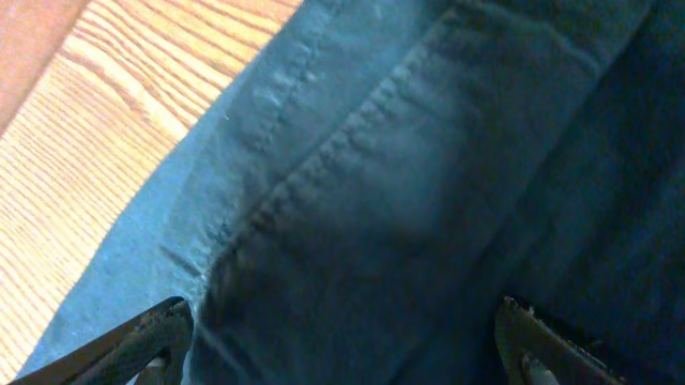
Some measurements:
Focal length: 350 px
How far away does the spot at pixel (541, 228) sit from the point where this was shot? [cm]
9.6
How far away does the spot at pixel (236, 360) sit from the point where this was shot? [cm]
11.0
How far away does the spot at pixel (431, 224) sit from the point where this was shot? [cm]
10.3
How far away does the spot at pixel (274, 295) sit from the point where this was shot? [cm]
11.1
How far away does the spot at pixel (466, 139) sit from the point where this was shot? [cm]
10.6
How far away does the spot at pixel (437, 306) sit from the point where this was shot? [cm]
10.0
